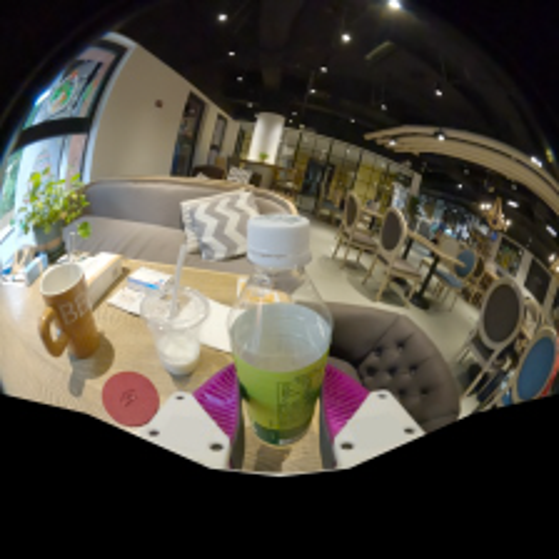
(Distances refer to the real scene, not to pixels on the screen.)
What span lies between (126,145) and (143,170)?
58.9 centimetres

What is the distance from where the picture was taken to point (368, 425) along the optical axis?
2.74 inches

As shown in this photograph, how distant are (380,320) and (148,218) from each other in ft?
4.899

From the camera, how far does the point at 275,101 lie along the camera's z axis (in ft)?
11.890

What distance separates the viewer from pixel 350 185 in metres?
5.813

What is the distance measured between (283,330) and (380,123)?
530.0 cm

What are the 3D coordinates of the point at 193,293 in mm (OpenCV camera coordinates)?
(-112, 19, 265)

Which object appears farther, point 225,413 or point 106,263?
point 106,263

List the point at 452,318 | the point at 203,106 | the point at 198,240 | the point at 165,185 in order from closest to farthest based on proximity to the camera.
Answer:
the point at 198,240 < the point at 165,185 < the point at 452,318 < the point at 203,106

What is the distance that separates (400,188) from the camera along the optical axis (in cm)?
559.4

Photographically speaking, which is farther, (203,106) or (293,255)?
(203,106)

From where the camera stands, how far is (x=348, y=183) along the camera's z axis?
18.970 feet

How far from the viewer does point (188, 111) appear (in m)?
2.719

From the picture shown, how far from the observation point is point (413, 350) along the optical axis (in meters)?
0.544

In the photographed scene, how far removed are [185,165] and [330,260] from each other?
11.021 feet

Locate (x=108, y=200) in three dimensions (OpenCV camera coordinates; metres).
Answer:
(-1.291, -0.580, 1.155)

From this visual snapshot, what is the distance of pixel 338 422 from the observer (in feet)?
0.247

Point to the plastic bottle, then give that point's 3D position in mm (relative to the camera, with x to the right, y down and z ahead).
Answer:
(280, 325), at (0, 19, 88)
